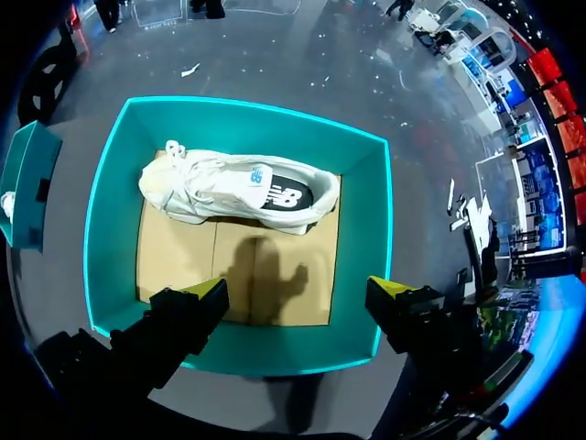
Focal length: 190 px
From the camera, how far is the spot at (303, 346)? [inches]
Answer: around 8.9 in
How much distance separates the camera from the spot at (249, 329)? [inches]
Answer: around 10.2 in
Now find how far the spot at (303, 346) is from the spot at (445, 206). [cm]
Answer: around 203.2 cm
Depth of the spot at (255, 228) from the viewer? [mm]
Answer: around 306 mm
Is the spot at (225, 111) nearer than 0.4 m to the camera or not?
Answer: yes
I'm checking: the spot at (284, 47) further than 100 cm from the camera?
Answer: no
